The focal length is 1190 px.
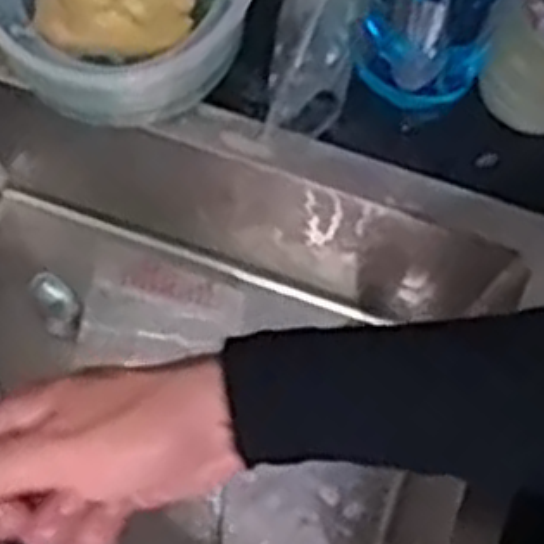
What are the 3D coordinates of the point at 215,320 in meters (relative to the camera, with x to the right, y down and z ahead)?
(-0.038, 0.032, 0.789)

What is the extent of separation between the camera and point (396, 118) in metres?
0.654

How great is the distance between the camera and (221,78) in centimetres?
64.0

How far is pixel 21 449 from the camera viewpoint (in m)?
0.478

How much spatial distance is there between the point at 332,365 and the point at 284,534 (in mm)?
321

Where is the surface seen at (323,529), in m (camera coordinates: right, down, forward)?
(0.034, 0.171, 0.800)

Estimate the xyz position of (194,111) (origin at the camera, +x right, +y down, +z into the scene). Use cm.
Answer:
(-4.2, -8.8, 64.7)

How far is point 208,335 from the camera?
785 mm

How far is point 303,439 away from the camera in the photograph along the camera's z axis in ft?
1.670

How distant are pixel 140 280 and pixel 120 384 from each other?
0.991ft

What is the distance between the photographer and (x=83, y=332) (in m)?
0.774

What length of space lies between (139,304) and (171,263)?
1.58 inches

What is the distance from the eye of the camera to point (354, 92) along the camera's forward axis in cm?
65.7

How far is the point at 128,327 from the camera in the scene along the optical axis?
78.0cm

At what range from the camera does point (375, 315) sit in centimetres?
82.7
